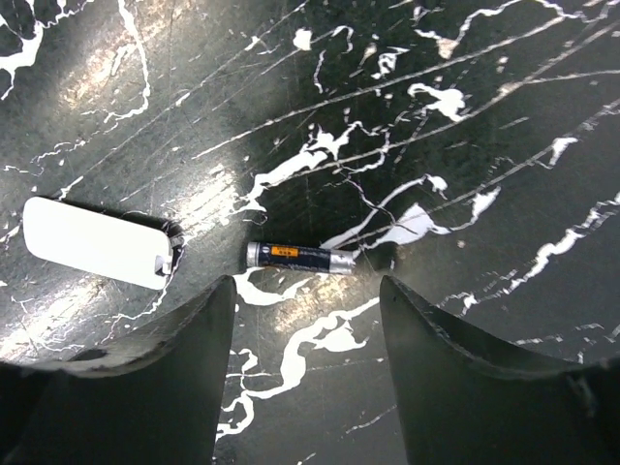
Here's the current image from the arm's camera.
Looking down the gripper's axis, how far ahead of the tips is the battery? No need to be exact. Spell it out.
one centimetre
